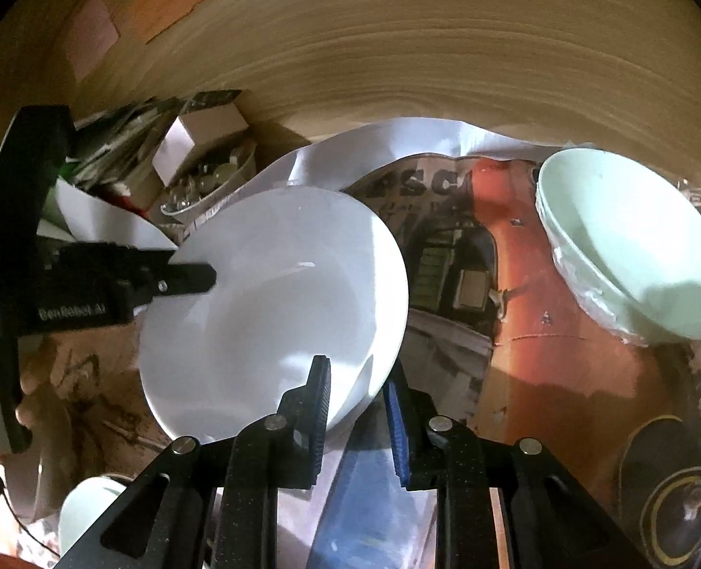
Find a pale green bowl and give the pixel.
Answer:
(637, 250)

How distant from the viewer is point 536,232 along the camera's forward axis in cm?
16.9

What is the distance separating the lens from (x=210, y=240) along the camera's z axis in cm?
17.3

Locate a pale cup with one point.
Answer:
[92, 511]

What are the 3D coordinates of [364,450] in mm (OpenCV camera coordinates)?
(7, 77, 124)

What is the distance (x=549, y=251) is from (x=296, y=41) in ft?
0.78

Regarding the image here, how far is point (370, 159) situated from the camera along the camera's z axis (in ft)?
0.73

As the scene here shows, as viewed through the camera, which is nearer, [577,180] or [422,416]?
[422,416]

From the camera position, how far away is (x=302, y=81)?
20.4 cm

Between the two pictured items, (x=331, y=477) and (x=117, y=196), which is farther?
(x=117, y=196)

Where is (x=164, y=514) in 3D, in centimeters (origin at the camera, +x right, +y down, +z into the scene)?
(-4.1, 4.9, 4.0)

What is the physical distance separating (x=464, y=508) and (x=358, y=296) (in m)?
0.12

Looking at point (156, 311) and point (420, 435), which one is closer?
point (420, 435)

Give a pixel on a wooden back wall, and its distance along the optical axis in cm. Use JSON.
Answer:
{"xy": [410, 62], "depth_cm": 16.8}

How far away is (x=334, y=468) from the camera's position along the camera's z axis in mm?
121

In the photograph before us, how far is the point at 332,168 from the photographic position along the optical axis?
0.709 feet

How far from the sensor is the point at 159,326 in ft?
0.48

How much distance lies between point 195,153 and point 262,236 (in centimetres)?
11.7

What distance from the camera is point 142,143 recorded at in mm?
212

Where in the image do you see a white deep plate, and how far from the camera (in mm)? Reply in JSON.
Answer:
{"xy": [275, 303], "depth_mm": 179}

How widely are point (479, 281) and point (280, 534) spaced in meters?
0.17
